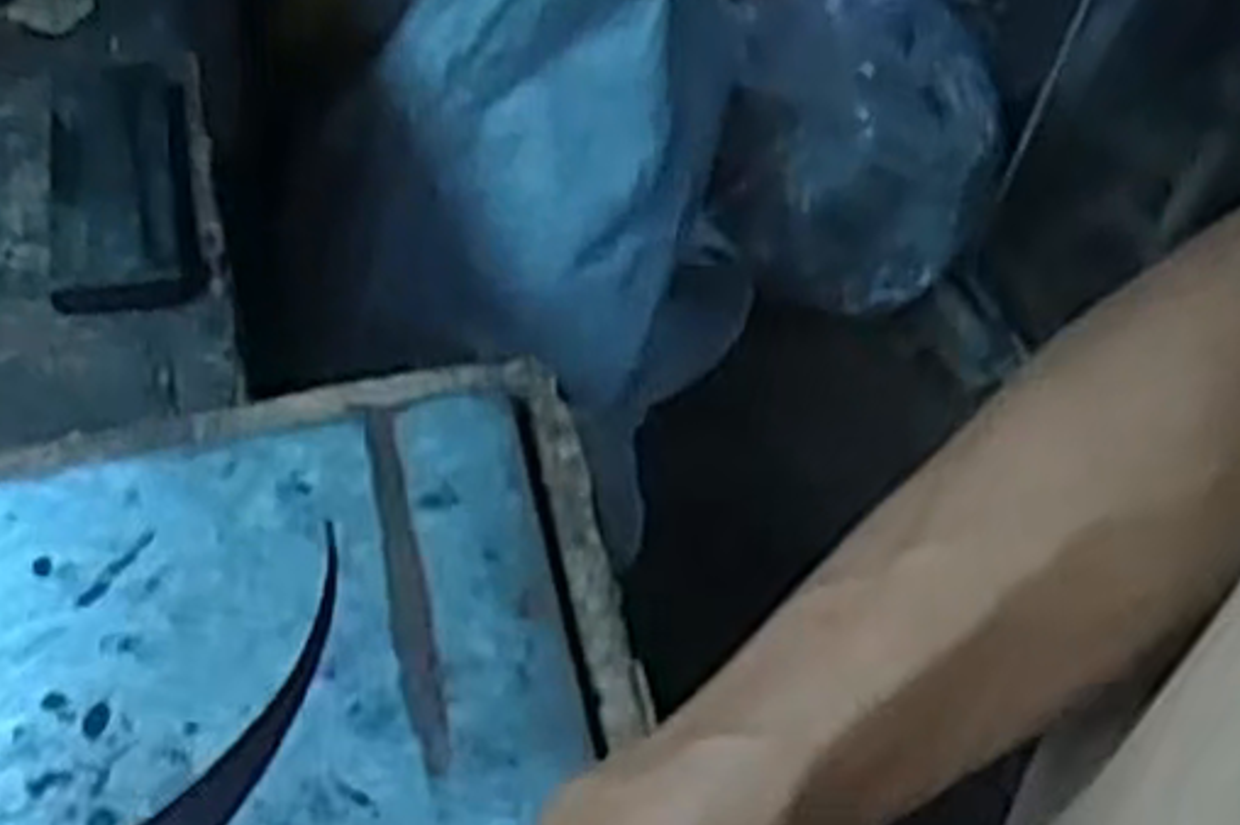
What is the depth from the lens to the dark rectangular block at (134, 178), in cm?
74.9
